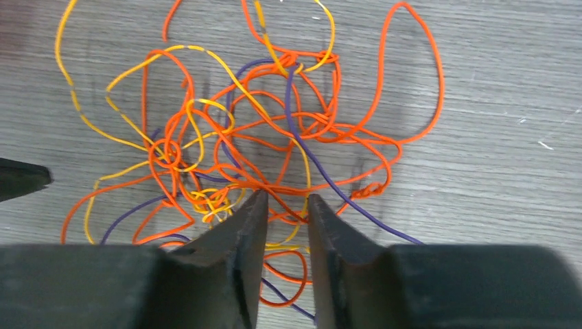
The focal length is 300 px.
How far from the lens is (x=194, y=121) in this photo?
0.17 metres

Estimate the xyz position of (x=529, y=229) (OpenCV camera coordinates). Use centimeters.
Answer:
(13.3, 3.6, 16.4)

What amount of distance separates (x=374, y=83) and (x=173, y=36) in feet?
0.38

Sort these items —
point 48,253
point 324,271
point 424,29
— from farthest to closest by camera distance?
point 424,29 → point 324,271 → point 48,253

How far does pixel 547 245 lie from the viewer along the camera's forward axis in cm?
16.4

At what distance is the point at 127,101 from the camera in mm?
171

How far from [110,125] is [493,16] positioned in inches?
8.79

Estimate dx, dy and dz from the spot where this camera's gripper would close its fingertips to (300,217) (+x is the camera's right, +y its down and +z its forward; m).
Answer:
(0.008, 0.013, 0.018)

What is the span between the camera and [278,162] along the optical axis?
169 mm

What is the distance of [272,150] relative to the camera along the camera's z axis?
169 millimetres

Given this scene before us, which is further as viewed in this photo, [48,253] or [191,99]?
[191,99]

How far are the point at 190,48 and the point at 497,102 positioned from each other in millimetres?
174

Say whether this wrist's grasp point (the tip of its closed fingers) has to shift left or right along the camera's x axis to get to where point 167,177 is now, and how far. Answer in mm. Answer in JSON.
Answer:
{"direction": "left", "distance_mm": 70}

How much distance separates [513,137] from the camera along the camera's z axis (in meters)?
0.16

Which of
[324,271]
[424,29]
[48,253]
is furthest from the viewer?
[424,29]

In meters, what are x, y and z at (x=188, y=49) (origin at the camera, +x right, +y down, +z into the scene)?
(-0.059, -0.066, 0.168)

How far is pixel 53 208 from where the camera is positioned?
0.584ft

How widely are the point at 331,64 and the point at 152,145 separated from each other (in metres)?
0.11

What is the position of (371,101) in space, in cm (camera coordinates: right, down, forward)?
(4.4, -3.5, 16.5)

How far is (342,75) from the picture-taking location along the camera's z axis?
6.48 inches

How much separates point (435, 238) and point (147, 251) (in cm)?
16.8

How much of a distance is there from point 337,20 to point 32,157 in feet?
0.65

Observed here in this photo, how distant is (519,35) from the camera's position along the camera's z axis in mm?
158

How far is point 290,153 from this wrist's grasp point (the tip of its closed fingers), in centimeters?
3.0

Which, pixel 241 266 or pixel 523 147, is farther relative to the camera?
pixel 523 147

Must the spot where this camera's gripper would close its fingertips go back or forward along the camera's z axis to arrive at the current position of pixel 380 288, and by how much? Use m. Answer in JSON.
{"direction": "back", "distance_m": 0.111}
